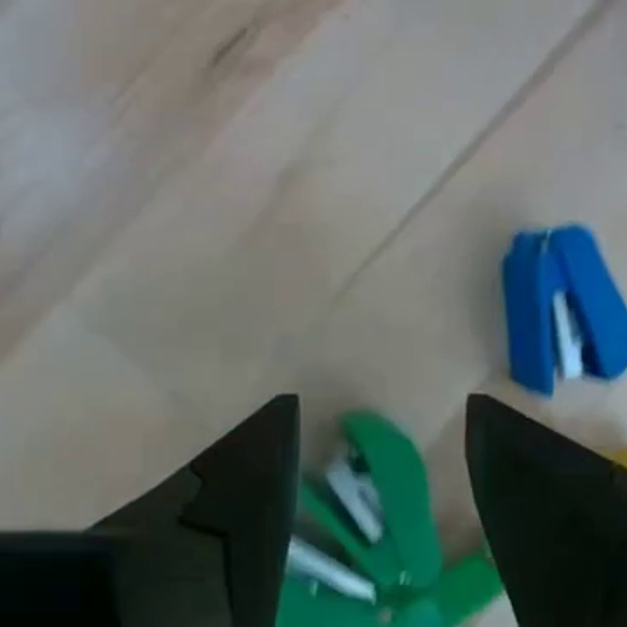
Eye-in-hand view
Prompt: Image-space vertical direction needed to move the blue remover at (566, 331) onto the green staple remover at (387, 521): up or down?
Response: Down.

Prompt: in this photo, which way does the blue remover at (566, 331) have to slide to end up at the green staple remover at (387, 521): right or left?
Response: Left.

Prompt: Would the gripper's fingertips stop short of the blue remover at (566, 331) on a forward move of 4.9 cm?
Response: No.

